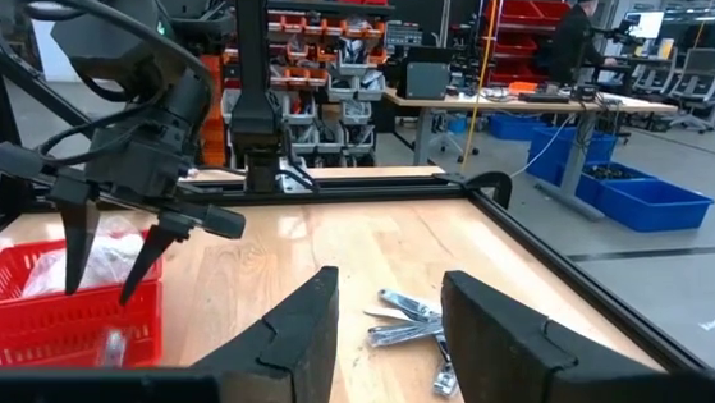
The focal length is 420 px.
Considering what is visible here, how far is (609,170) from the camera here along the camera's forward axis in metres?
3.07

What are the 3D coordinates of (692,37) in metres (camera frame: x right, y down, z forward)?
(3.813, -1.862, 4.844)

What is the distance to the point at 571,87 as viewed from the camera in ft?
8.97

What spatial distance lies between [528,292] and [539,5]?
14.429ft

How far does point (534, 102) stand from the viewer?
240.2 centimetres

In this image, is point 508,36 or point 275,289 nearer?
point 275,289

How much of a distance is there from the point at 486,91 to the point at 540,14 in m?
2.20

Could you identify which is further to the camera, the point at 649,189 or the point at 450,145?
the point at 450,145

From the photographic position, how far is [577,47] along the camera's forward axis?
2933 millimetres

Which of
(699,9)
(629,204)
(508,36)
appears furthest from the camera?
(699,9)

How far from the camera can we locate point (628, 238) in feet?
8.25

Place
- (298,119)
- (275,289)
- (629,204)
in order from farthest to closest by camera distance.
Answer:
(629,204) > (298,119) > (275,289)

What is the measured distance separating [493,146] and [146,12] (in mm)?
3896

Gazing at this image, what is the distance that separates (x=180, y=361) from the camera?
36.0 centimetres

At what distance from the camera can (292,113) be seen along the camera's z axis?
7.280 feet

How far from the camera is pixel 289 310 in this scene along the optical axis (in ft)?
0.26

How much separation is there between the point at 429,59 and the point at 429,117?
0.48m

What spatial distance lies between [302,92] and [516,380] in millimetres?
2250

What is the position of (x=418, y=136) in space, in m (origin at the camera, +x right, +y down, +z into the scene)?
(0.390, -0.414, 2.674)

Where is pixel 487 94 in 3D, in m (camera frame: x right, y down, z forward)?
(0.749, -0.617, 2.424)

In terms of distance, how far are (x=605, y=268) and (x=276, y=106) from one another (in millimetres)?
2139

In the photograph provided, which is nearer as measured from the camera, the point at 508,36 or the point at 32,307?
the point at 32,307

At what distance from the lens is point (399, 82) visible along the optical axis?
87.18 inches
